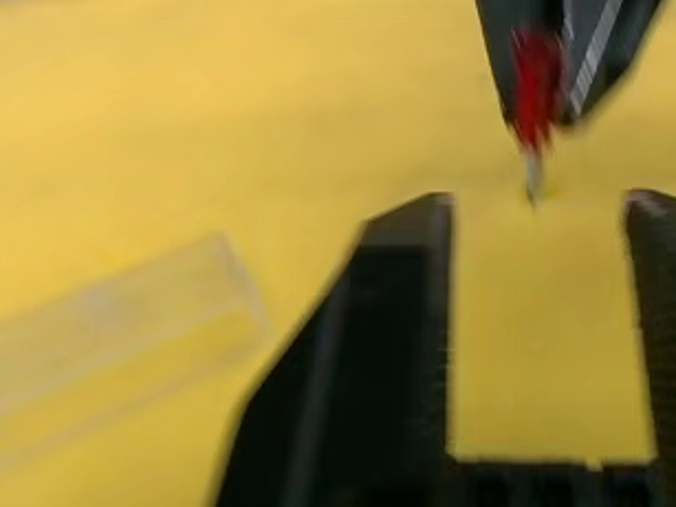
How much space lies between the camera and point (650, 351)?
0.086m

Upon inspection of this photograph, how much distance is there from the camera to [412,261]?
7.8 centimetres

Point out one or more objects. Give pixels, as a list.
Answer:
- clear cover [106, 336]

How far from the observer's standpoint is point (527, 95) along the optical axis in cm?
11.9

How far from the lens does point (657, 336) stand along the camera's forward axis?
0.083 metres

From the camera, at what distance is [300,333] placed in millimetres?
75

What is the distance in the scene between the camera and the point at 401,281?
0.076 metres

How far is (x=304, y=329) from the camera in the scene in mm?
75
